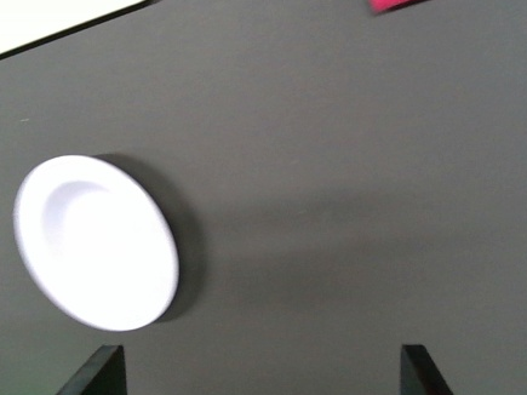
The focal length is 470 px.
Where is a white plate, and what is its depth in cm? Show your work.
Pixel: (96, 245)
Opposite edges: (43, 164), (149, 322)
Apparent size = √((149 − 43)² + (322 − 164)²) = 190 px
Physical size ≈ 21.6 cm
Distance from the camera = focal length × physical size ÷ apparent size = 470 × 21.6 ÷ 190 = 53.4 cm
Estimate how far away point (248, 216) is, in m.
0.503
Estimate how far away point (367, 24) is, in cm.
40.7
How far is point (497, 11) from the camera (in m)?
0.374
